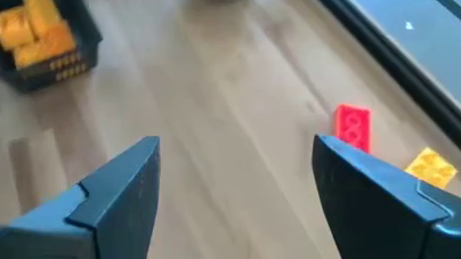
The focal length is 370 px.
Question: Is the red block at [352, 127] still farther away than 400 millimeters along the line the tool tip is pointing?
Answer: No

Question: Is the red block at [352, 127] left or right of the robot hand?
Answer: The red block at [352, 127]? right.

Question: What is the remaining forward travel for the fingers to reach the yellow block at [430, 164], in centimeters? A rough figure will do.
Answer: 20 centimeters more.

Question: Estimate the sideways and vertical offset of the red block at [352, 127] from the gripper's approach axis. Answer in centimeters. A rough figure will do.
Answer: To center the red block at [352, 127] on the tool axis, the gripper moves 13 centimeters to the right and 11 centimeters down.

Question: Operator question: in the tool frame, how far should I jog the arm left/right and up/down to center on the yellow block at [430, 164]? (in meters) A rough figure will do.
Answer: To center the yellow block at [430, 164] on the tool axis, the gripper moves 0.20 meters to the right and 0.13 meters down.

